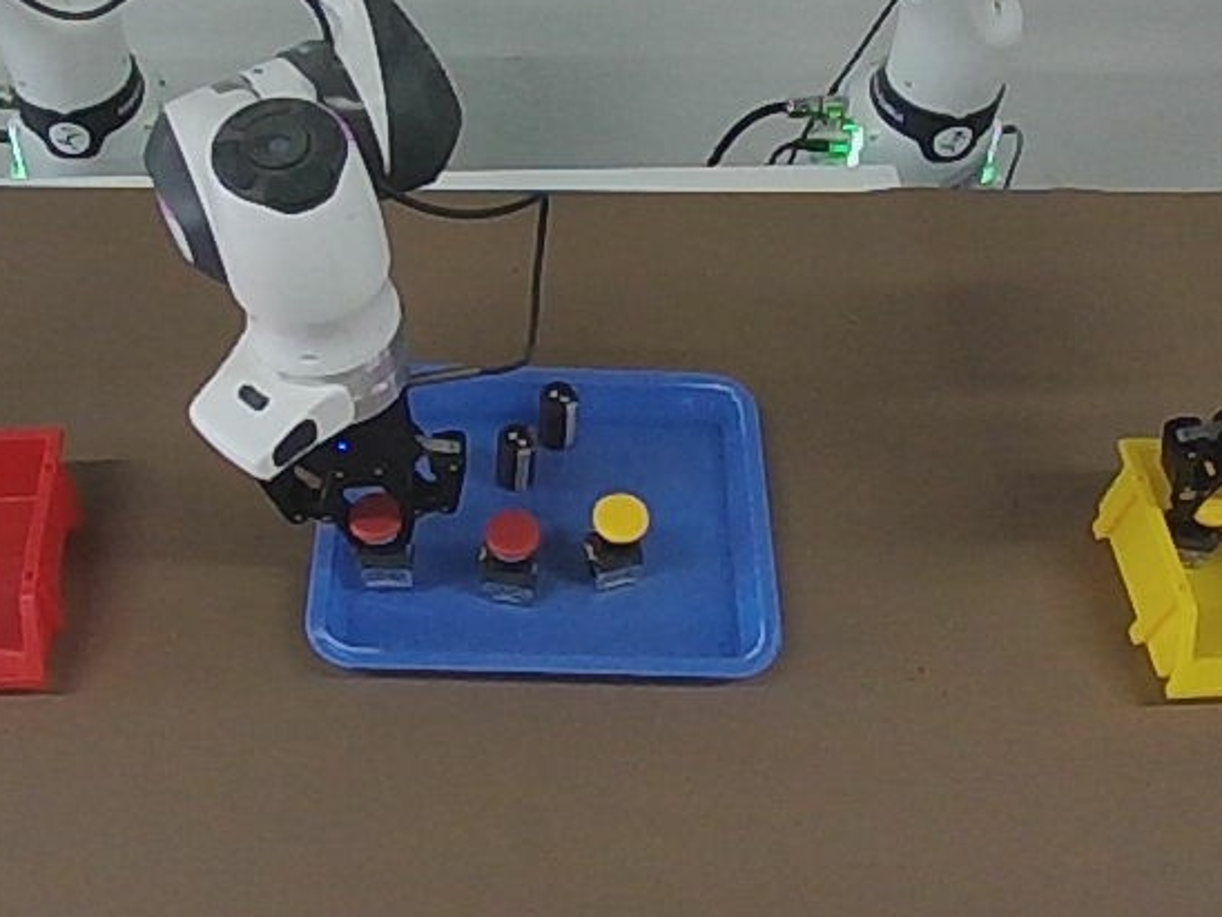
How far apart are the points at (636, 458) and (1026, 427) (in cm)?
31.7
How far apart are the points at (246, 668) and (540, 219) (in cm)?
49.2
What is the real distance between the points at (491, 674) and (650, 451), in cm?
23.0
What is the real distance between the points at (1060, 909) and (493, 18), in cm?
136.0
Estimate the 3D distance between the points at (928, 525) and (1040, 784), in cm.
21.1
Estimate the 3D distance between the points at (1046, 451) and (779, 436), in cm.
21.1
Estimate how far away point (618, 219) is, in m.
1.23
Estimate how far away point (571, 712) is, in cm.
95.1
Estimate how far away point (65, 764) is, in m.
0.92
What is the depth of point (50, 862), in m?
0.88
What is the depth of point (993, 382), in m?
1.12
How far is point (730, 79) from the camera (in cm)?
194.1
